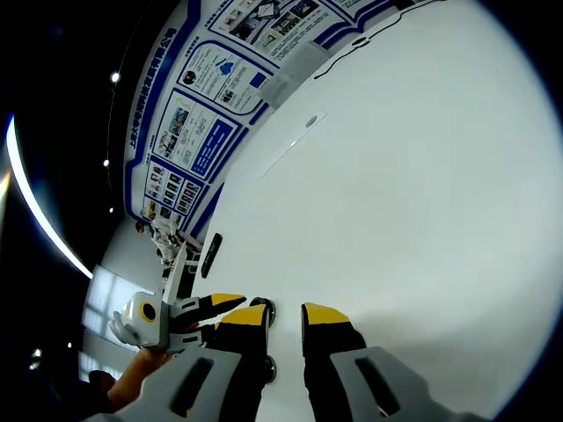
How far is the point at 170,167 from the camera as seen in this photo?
8.080ft

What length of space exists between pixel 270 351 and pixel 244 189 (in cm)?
50.1

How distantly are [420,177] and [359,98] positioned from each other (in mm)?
240

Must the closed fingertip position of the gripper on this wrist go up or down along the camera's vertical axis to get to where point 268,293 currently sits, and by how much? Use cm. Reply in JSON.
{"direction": "down", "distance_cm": 4.5}

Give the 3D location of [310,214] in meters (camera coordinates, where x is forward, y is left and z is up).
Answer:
(0.253, -0.035, 0.004)

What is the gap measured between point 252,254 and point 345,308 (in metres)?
0.23

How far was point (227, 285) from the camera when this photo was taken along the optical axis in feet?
1.25

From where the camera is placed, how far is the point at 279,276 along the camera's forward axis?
0.25 meters

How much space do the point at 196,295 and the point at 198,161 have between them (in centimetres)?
236.4

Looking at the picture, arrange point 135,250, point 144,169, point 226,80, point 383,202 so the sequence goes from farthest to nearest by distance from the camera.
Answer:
point 135,250
point 144,169
point 226,80
point 383,202

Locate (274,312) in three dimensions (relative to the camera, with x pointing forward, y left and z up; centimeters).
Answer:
(21.6, 1.4, -12.1)

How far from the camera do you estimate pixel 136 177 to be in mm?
2537

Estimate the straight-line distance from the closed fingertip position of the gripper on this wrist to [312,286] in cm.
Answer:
7.3

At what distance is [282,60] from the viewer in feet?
4.75

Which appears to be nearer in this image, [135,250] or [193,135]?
[193,135]

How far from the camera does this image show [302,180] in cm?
31.7

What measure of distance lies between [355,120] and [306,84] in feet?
1.99

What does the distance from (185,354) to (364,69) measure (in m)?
0.54

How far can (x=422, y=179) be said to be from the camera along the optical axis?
0.439 ft

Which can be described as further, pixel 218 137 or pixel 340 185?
pixel 218 137

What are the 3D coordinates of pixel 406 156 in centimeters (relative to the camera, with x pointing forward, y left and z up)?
(15.7, -12.7, 6.4)

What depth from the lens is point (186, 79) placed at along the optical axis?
1.49m

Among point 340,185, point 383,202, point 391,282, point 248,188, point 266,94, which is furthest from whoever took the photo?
point 266,94

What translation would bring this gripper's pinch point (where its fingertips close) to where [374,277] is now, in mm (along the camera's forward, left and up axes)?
(14, -71, 11)

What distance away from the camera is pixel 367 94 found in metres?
0.26

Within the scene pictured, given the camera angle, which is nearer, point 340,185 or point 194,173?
point 340,185

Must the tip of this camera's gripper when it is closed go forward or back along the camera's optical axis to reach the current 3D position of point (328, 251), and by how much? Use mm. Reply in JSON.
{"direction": "forward", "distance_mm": 72}
